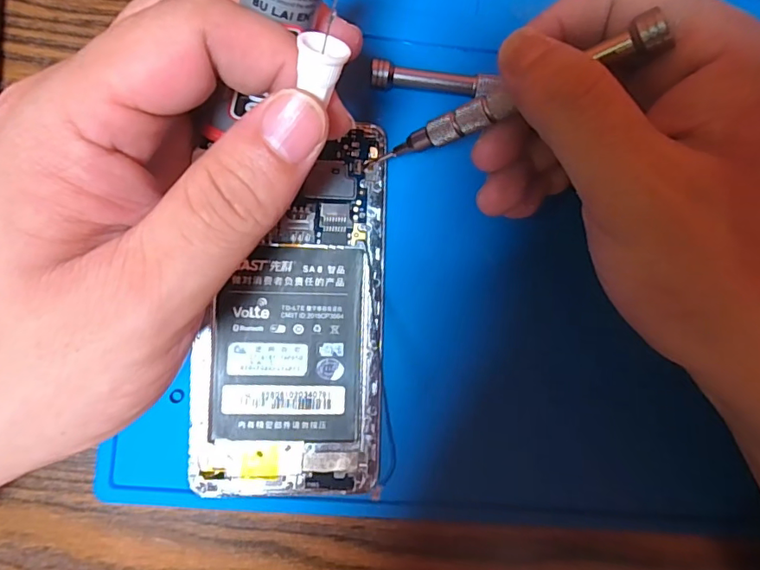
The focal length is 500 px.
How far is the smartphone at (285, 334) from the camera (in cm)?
19.2
